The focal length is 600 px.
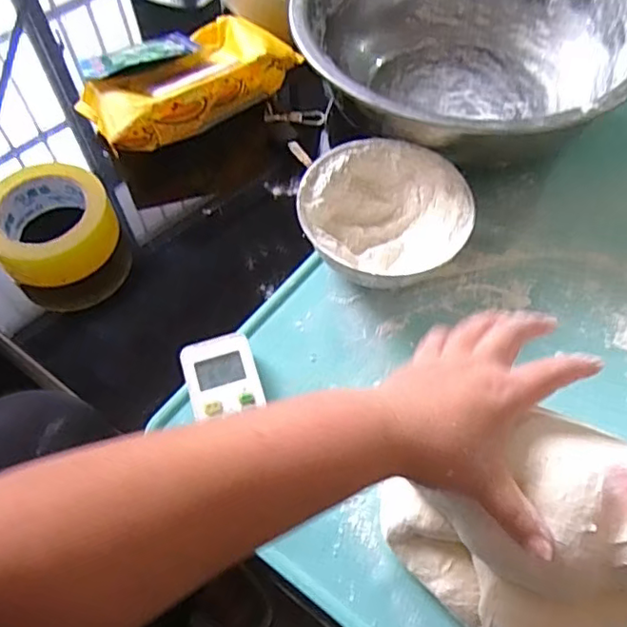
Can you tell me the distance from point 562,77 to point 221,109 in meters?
0.368

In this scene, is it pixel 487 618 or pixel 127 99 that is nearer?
pixel 487 618

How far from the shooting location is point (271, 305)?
522 millimetres

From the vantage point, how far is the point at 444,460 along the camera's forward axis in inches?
11.88

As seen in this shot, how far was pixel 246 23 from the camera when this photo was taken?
0.647 meters

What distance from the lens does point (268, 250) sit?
0.562 meters

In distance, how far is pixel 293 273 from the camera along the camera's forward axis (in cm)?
54.0

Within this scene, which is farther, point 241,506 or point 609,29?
point 609,29

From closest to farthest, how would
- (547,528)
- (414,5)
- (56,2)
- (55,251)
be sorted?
(547,528) → (55,251) → (414,5) → (56,2)

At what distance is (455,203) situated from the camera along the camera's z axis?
518mm

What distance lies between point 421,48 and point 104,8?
232.1 cm

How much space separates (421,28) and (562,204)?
0.945 ft

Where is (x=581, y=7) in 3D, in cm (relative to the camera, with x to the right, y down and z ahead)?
(28.7, -32.7, 64.6)

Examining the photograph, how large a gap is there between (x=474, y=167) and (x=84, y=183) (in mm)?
373

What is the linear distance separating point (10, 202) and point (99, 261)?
9.3cm

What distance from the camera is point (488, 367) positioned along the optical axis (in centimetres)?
34.5

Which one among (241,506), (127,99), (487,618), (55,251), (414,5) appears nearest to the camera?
(241,506)

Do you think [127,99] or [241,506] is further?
[127,99]

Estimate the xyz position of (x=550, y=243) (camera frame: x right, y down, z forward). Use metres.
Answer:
(0.220, -0.065, 0.555)

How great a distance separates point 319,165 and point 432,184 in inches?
4.02

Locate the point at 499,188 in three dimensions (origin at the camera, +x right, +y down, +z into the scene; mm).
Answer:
(185, -123, 596)

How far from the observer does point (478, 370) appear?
1.122 feet

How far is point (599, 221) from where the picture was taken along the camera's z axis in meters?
0.566
